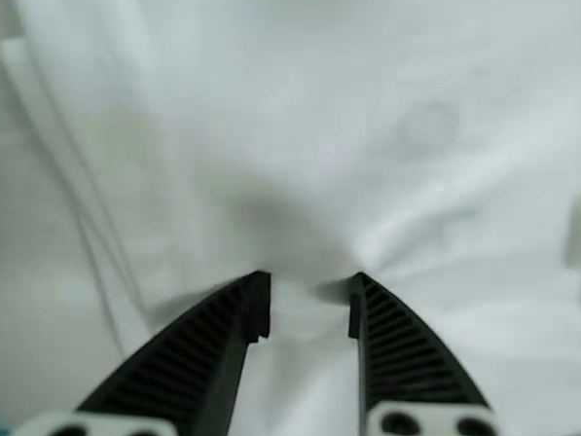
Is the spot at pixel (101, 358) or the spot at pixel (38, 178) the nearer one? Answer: The spot at pixel (38, 178)
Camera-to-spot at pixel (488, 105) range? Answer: 12.2cm
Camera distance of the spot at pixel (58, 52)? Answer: 10.9cm
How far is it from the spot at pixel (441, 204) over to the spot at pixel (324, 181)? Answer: 3.7cm
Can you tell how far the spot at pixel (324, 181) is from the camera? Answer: 12.8cm
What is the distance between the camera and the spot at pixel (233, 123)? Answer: 12.0cm
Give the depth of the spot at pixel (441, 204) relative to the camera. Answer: 13.3cm
